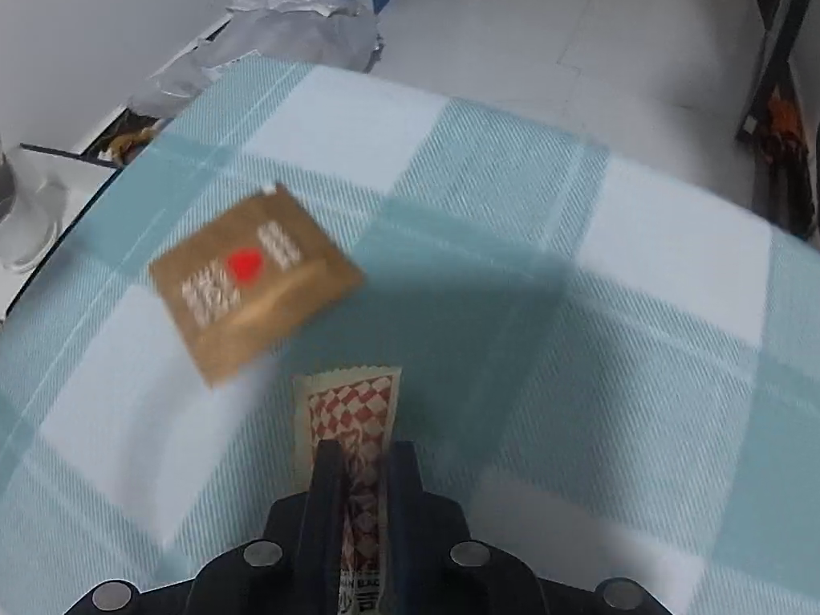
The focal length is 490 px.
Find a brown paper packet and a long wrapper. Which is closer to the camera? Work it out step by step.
Brown paper packet: pixel (257, 270), depth ≈ 15.9 cm
Long wrapper: pixel (351, 408), depth ≈ 13.0 cm
Compare the depths: 13.0 < 15.9
Answer: long wrapper
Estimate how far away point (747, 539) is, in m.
0.100
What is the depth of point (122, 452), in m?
0.141
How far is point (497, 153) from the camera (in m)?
0.170
